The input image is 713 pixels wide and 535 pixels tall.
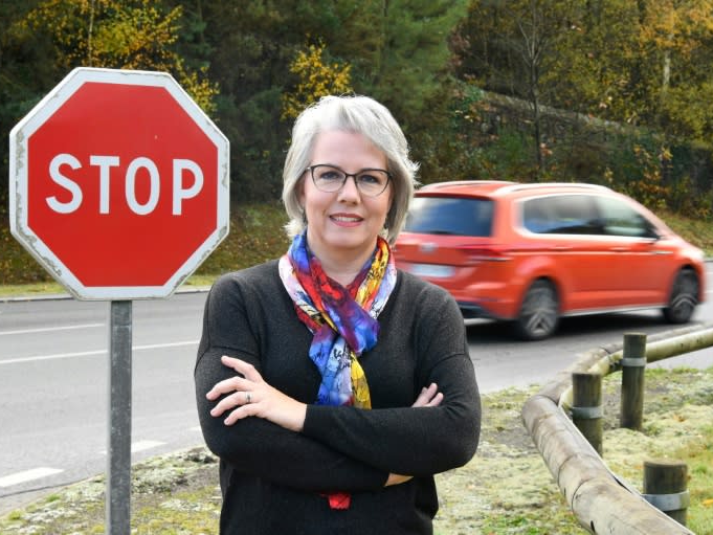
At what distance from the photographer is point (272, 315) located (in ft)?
7.83

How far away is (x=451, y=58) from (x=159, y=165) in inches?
1315

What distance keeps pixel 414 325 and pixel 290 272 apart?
1.06 feet

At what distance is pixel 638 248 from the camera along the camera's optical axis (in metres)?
12.6

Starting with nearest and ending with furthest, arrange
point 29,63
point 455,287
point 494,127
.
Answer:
point 455,287 < point 29,63 < point 494,127

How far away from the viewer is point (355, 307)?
2.35 metres

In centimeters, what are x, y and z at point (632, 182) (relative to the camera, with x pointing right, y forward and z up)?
(998, 3648, 306)

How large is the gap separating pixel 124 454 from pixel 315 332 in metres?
0.57

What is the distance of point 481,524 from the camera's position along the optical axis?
15.7 feet

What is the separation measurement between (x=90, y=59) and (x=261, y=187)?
19.8 feet

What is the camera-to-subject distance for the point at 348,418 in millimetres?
2305

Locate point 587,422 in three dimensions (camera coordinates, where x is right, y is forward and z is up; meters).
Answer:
(1.21, 5.28, -0.81)

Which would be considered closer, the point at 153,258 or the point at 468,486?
the point at 153,258

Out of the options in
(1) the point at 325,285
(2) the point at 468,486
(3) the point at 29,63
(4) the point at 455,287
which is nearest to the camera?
(1) the point at 325,285

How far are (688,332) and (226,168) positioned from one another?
582cm

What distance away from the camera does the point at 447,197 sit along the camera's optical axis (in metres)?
11.2

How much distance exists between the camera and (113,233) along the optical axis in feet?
8.28

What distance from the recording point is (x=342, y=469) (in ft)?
7.52

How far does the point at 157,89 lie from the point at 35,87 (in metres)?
22.4

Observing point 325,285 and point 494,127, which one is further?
point 494,127

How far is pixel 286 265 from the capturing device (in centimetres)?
246

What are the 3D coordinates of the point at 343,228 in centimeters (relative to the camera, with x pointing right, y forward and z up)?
(-3, 246, 9)

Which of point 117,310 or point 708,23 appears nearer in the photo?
point 117,310
